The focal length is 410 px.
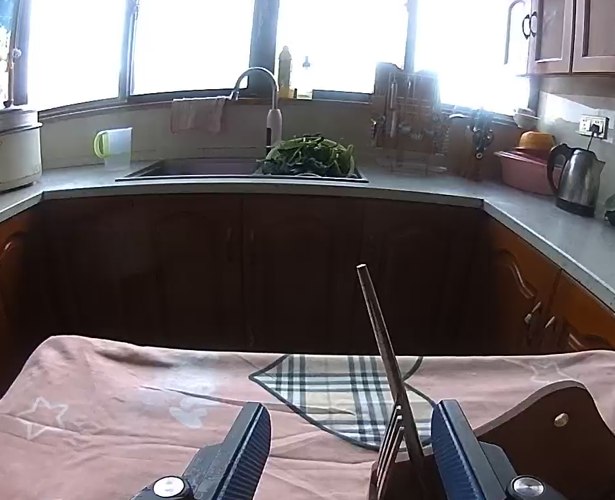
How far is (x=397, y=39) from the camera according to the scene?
1.679m

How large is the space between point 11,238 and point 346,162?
1110mm

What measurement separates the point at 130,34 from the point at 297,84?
0.898 m

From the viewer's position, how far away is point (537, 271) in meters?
0.814

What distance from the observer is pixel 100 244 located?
47.48 inches

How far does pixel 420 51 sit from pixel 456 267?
1105 mm

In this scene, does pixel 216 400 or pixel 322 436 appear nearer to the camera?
pixel 322 436

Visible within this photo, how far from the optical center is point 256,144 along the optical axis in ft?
5.285

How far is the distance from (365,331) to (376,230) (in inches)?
13.45

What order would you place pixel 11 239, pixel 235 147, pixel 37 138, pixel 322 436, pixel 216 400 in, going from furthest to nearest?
pixel 235 147, pixel 37 138, pixel 11 239, pixel 216 400, pixel 322 436

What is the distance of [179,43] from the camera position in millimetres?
1701

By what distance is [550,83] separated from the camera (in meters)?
1.565

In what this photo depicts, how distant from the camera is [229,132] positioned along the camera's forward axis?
5.275 feet

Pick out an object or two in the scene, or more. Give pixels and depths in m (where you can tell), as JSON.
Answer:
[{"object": "metal fork", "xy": [389, 375]}, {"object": "pink-clothed table", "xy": [115, 401], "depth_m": 0.354}]

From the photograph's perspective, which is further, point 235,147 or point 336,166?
point 235,147

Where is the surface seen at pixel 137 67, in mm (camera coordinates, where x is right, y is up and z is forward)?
(-837, 911, 1733)

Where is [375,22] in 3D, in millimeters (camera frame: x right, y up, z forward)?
(284, 1062, 1661)

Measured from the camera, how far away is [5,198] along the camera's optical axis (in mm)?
1091
